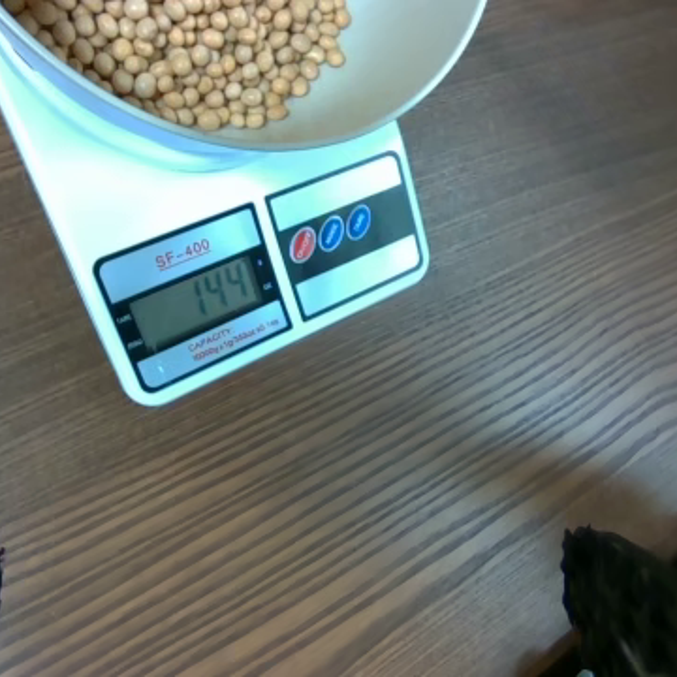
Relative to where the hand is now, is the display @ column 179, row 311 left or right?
left
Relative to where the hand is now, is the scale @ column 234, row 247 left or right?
left
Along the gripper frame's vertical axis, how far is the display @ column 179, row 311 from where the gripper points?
2.3 cm down
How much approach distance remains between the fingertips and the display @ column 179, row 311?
around 14.8 cm
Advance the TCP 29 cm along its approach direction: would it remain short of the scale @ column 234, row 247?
no
